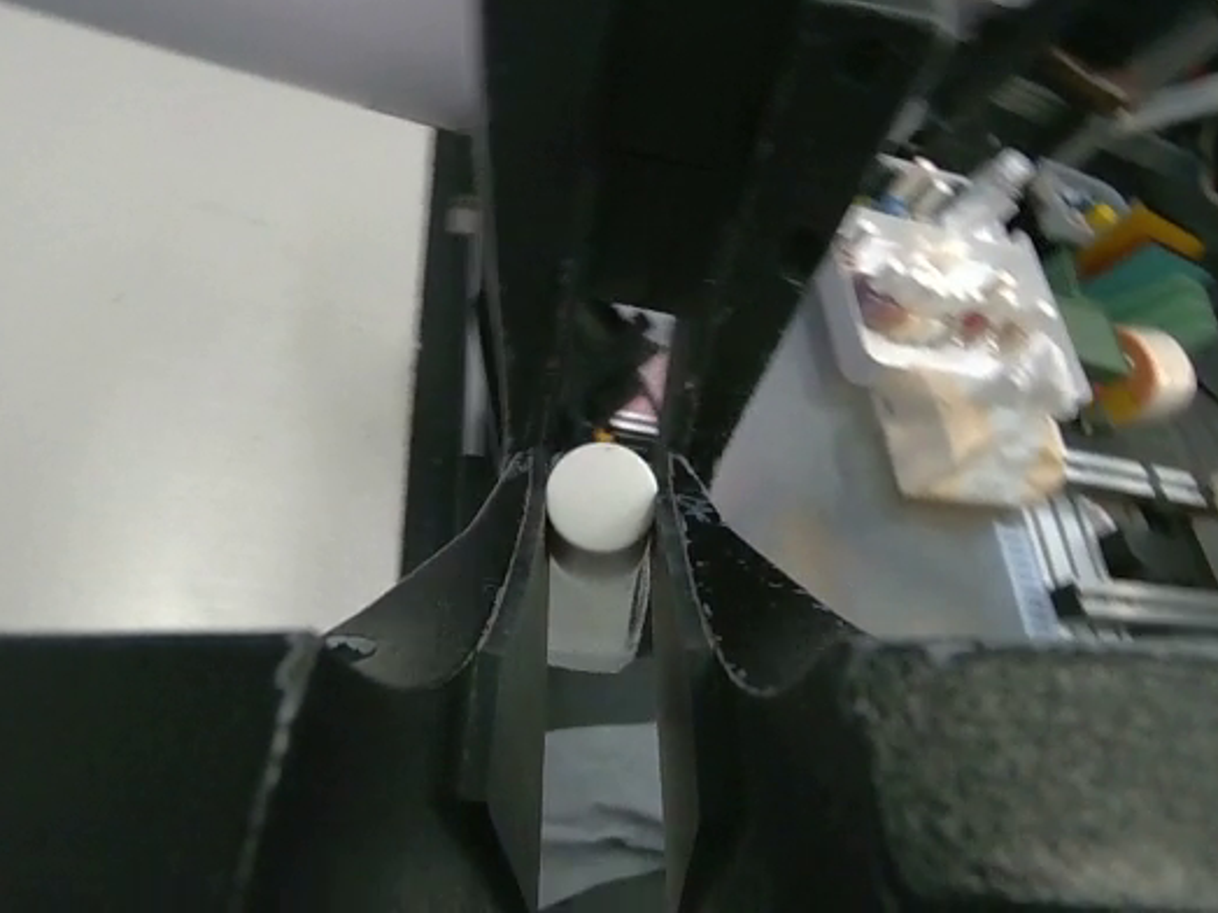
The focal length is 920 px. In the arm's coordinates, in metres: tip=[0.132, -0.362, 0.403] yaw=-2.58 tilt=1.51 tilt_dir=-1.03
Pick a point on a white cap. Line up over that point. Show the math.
White cap: at (599, 490)
Going straight down, the gripper lands at: (253, 830)
Error right in the image ~ -0.009 m, ignoring height (the point only appears right of the landing spot because of the viewpoint)
Error up in the image ~ -0.012 m, ignoring height (the point only appears above the landing spot because of the viewpoint)
Image right, in the arm's axes = (cos(yaw), sin(yaw)) = (cos(-2.58), sin(-2.58)) = (-0.846, -0.533)
Image up, in the arm's axes = (-sin(yaw), cos(yaw)) = (0.533, -0.846)
Move = error right * image right + error up * image up = -0.009 * (-0.846, -0.533) + (-0.012) * (0.533, -0.846) = (0.001, 0.015) m
Target = tip + move = (0.132, -0.362) + (0.001, 0.015) = (0.133, -0.347) m
Distance to move = sqrt(0.001**2 + 0.015**2) = 0.015 m
Lined up before the move (within 0.02 m)? 0.015 < 0.02, so yes
